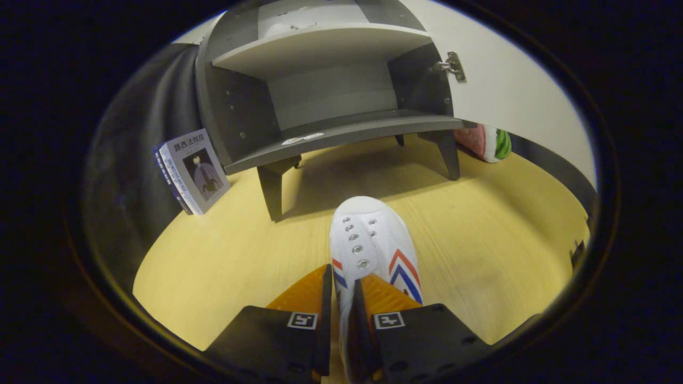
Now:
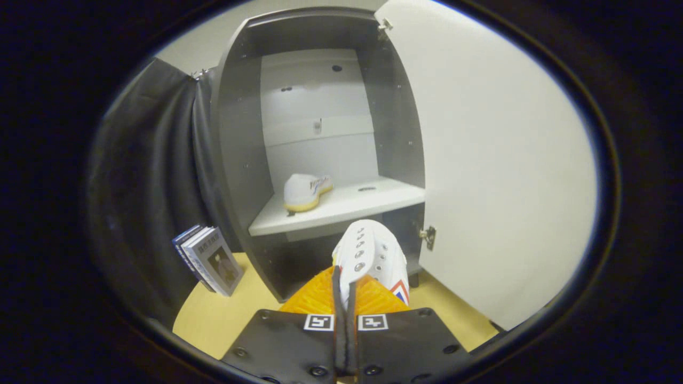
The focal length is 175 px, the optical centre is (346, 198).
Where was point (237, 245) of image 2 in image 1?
[231, 163]
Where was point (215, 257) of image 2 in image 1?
[194, 159]
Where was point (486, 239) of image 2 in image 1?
out of view
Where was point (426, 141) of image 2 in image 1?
out of view
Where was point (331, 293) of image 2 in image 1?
on the gripper
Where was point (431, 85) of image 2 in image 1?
out of view
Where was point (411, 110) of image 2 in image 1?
out of view
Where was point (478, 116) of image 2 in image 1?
out of view
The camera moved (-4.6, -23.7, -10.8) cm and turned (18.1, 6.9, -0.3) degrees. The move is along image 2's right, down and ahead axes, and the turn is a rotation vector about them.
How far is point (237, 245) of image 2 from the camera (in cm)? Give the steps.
In image 1: (231, 163)
Lens distortion: too large to triangulate
Estimated depth: about 68.6 cm
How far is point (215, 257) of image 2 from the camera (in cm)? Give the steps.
In image 1: (194, 159)
Lens distortion: too large to triangulate
Estimated depth: about 40.8 cm
